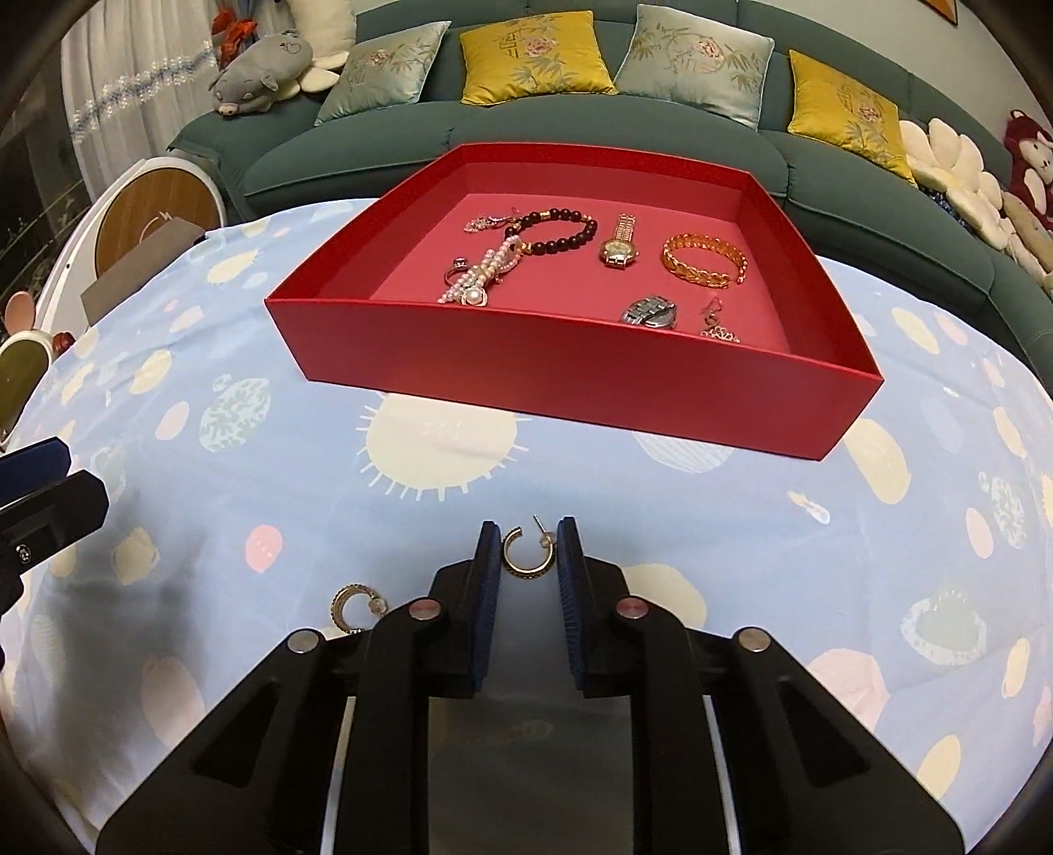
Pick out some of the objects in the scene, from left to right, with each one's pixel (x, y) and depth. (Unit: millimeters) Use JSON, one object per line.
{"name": "pearl bracelet", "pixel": [470, 288], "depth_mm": 198}
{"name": "dark bead bracelet", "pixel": [520, 223], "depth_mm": 255}
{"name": "gold wristwatch", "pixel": [618, 252], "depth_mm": 223}
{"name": "amber bangle bracelet", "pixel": [693, 275], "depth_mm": 210}
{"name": "red box", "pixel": [776, 361], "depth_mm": 106}

